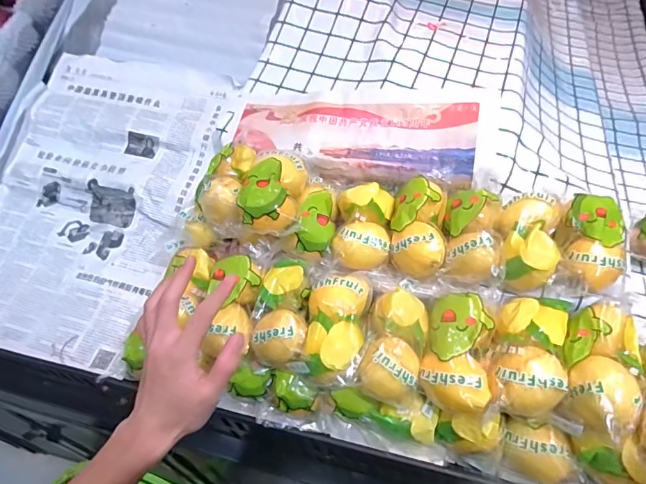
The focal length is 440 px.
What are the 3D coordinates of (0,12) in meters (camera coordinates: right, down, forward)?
(-0.555, -0.396, 0.756)

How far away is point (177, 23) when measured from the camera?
774 mm

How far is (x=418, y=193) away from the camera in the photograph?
54.3 centimetres

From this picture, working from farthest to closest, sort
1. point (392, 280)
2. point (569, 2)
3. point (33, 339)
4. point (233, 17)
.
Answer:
point (569, 2)
point (233, 17)
point (33, 339)
point (392, 280)

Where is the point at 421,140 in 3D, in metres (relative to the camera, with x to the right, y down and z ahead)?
(0.137, -0.141, 0.611)

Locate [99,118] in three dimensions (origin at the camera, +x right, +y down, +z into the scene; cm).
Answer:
(-38.3, -21.2, 75.3)

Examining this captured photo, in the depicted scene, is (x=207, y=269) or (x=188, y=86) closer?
(x=207, y=269)

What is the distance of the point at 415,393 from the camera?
1.558 ft

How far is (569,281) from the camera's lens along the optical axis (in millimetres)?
495

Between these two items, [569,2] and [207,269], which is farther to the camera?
[569,2]

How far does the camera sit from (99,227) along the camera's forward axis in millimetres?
726

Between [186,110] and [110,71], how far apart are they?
0.554ft

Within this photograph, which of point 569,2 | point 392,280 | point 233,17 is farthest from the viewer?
point 569,2

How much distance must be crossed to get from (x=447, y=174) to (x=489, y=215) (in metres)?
0.091

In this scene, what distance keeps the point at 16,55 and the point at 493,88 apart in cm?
78.8

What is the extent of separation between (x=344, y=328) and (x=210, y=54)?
530mm

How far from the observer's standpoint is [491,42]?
0.706m

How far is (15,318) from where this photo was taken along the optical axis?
0.674 meters

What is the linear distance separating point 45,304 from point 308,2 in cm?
64.2

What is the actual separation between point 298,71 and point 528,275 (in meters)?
0.469

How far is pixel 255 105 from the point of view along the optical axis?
2.236 feet

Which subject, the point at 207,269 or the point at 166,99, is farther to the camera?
the point at 166,99

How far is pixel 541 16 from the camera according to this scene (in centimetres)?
94.7
